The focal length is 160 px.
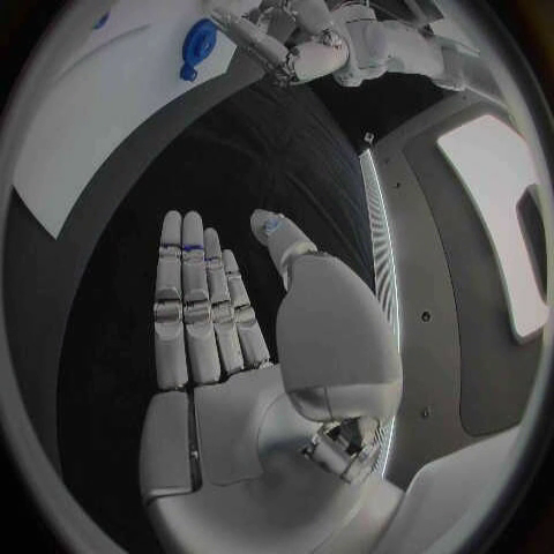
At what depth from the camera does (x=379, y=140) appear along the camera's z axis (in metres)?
2.115

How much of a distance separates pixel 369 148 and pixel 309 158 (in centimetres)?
233.8

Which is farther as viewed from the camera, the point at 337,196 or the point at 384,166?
the point at 384,166

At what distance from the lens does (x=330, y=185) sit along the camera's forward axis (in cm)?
129.7

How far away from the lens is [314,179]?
43.81 inches

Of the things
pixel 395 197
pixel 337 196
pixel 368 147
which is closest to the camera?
pixel 337 196

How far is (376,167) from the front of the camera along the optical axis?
2.083 m

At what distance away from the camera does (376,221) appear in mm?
1897

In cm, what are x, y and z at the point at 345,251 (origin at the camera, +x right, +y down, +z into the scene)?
(64.3, -18.1, 127.0)

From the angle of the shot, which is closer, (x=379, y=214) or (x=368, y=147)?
(x=379, y=214)

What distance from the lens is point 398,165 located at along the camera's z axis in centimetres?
168.9

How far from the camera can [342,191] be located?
1468mm

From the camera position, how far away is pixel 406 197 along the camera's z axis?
4.987 feet

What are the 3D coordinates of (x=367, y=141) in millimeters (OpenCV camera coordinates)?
(1871, -2130, 2276)

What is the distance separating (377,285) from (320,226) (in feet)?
3.849

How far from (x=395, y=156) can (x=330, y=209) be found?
6.399 feet

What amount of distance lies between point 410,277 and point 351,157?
1.741 meters

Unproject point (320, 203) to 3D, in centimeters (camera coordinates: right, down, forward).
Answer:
(36.5, -44.5, 110.3)

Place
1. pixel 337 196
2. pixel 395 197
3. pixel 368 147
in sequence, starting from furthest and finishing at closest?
pixel 368 147 > pixel 395 197 > pixel 337 196

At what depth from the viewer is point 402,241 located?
4.921ft

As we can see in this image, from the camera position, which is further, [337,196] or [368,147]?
[368,147]

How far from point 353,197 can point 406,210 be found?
30.08 inches

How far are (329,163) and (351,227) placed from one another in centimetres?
58.6
